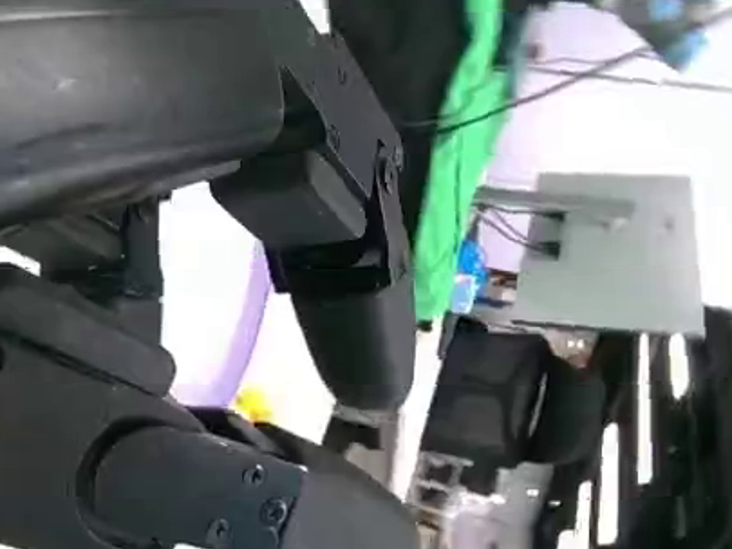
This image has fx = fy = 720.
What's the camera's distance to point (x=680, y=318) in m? 1.41
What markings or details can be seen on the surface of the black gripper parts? The dark surfaces are mostly plain, with small round screws or fasteners set into them.
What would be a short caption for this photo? Black robot gripper in a blurry, cluttered room
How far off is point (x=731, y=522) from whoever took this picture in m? 4.20
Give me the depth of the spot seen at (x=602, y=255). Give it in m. 1.51
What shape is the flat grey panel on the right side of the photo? Roughly rectangular
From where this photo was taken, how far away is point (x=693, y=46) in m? 1.39
